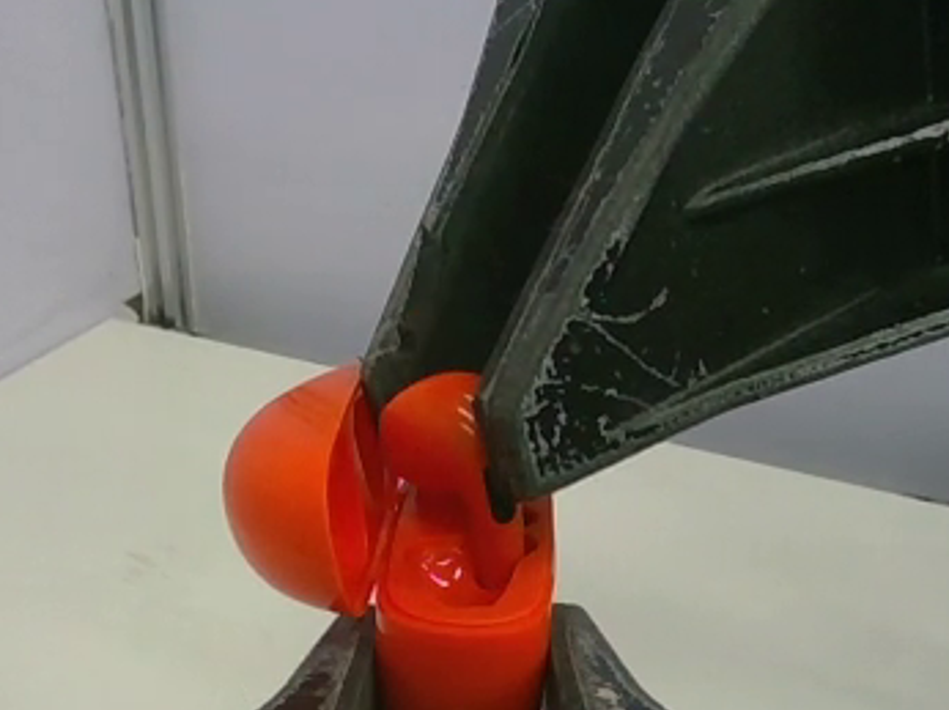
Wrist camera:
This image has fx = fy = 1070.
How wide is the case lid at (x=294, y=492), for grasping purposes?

about 20 mm

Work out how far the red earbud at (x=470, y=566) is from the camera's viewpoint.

about 121 mm

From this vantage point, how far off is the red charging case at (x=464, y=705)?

about 118 mm

